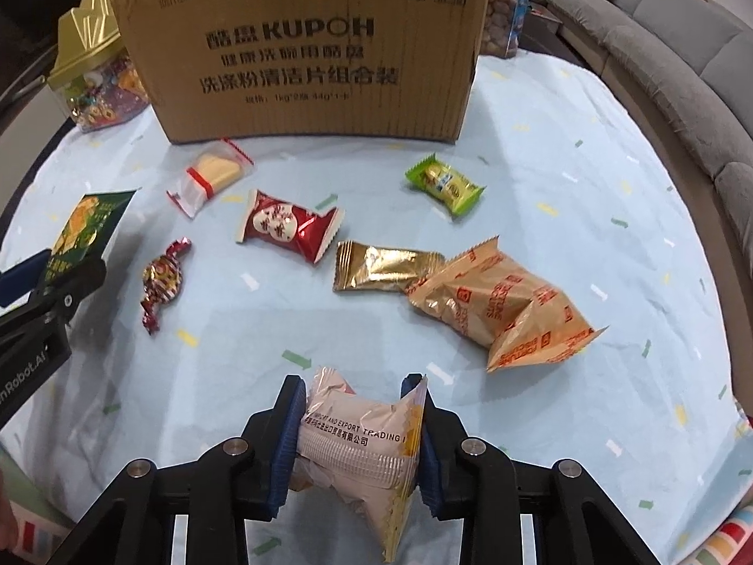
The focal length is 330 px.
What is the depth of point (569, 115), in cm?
24.4
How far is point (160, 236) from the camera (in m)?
0.194
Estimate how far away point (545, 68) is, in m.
0.286
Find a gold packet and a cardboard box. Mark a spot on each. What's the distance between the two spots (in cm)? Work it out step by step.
Gold packet: pixel (364, 266), depth ≈ 17.1 cm
Cardboard box: pixel (331, 32), depth ≈ 14.7 cm
Difference across the image ≈ 13.6 cm
Depth difference = 17.1 − 14.7 = 2.4 cm
Total distance = √(difference across the image² + depth difference²) = √(13.6² + 2.4²) = 13.8 cm
